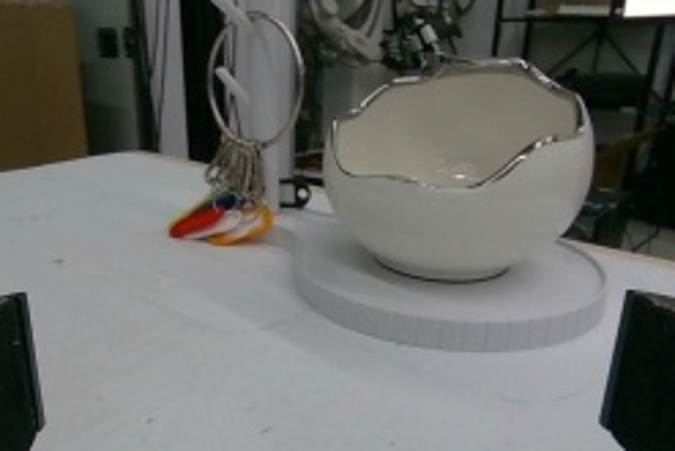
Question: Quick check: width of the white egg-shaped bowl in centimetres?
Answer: approximately 12.3cm

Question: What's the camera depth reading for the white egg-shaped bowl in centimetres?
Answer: approximately 35.4cm

